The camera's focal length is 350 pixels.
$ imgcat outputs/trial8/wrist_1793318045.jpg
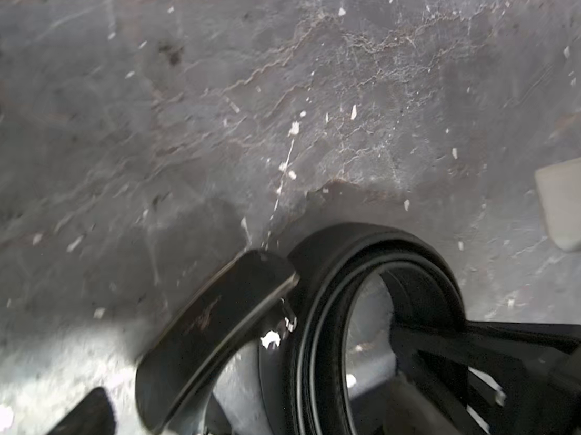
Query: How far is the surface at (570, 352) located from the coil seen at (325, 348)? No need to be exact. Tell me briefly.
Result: Somewhere around 4 inches.
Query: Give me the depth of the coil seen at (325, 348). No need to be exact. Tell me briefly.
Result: About 6 inches from the camera.
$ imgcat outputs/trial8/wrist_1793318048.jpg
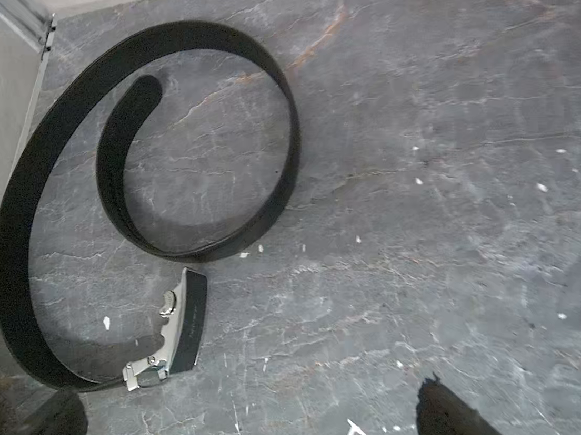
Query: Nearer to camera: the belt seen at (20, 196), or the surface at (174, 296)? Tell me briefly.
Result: The surface at (174, 296), it seems.
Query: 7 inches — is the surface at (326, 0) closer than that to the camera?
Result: No
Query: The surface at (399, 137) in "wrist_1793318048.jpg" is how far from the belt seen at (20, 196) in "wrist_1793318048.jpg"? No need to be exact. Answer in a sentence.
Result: I get 14 inches.
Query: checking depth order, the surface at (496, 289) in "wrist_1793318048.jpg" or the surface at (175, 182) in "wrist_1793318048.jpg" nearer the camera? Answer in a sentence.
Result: The nearer one is the surface at (496, 289) in "wrist_1793318048.jpg".
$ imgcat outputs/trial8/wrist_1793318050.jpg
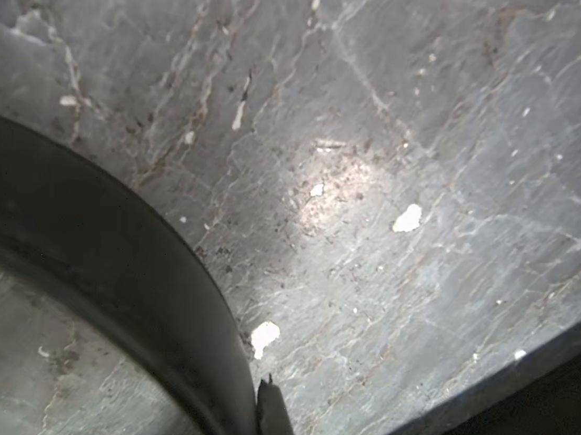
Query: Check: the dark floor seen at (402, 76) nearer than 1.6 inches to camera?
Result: No
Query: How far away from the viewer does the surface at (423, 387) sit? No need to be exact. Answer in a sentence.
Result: Its depth is about 5 inches.
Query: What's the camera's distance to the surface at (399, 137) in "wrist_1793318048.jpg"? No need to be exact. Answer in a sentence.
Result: The camera is 11 inches from the surface at (399, 137) in "wrist_1793318048.jpg".
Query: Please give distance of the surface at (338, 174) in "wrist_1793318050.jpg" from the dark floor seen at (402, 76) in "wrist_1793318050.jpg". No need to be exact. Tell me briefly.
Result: Estimated: 1 inch.
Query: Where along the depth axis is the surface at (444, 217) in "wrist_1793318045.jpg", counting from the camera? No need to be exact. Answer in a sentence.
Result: I'd say 9 inches.
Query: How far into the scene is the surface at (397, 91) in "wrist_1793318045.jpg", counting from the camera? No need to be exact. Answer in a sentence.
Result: That's 8 inches.
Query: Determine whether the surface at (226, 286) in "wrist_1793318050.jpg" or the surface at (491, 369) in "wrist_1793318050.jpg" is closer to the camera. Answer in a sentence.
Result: The surface at (226, 286) in "wrist_1793318050.jpg" is nearer.
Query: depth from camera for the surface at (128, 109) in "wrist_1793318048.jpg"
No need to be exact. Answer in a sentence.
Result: I'd say 12 inches.
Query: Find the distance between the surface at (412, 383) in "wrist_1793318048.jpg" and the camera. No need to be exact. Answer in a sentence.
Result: I'd estimate 9 inches.
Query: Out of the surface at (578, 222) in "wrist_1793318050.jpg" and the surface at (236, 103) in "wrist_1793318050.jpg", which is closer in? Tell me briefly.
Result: the surface at (236, 103) in "wrist_1793318050.jpg"
